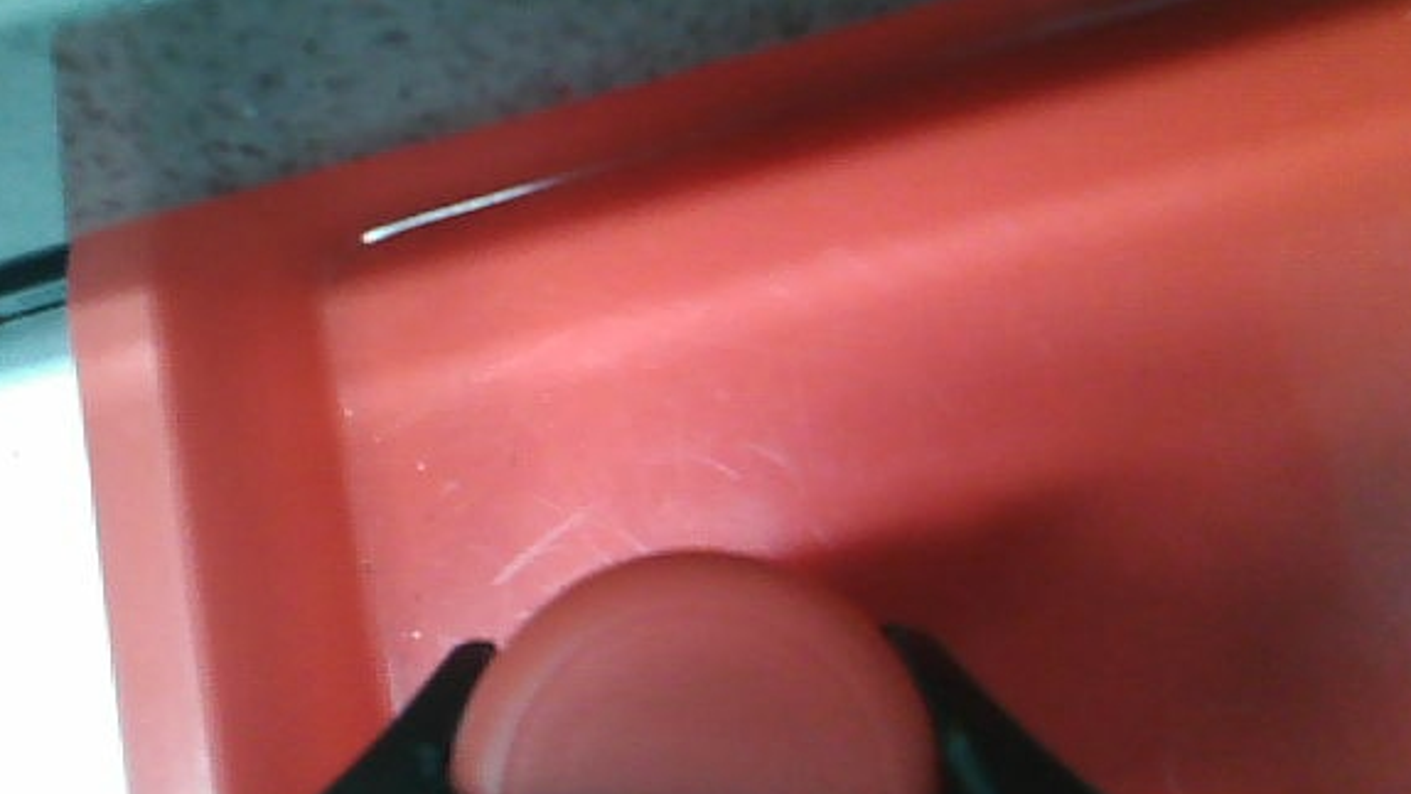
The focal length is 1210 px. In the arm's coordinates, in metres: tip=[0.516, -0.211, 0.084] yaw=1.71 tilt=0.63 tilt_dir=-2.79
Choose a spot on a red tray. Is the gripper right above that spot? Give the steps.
Red tray: at (1065, 340)
Where the gripper would land: (713, 731)
Offset right in the image ≈ 0.044 m
Offset up in the image ≈ 0.052 m
Image right, in the arm's axes = (cos(yaw), sin(yaw)) = (cos(1.71), sin(1.71)) = (-0.139, 0.990)
Image up, in the arm's axes = (-sin(yaw), cos(yaw)) = (-0.990, -0.139)
Move = offset right · image right + offset up · image up = 0.044 · (-0.139, 0.990) + 0.052 · (-0.990, -0.139) = (-0.058, 0.036) m
New position = tip + move = (0.516, -0.211) + (-0.058, 0.036) = (0.458, -0.175) m
Length of the move = √((-0.058)² + 0.036²) = 0.068 m
Lined up (within 0.02 m)? 0.068 ≥ 0.02, so no
